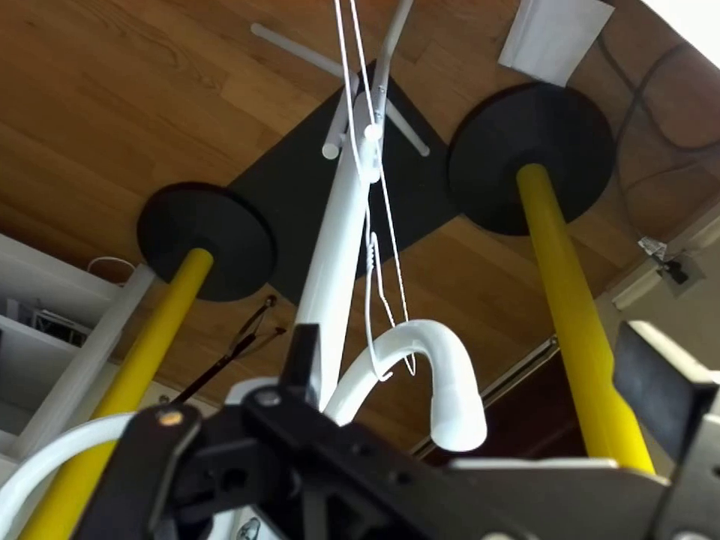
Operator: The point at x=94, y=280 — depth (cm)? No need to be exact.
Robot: The point at x=94, y=280 sits about 145 cm away.
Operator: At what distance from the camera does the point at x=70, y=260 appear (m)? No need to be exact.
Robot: Depth: 1.58 m.
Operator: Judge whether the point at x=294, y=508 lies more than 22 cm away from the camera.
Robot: No
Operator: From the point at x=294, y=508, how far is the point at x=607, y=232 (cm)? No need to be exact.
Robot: It's about 134 cm.
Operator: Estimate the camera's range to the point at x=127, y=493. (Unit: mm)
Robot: That's 88 mm.
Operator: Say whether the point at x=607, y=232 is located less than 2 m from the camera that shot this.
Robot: Yes
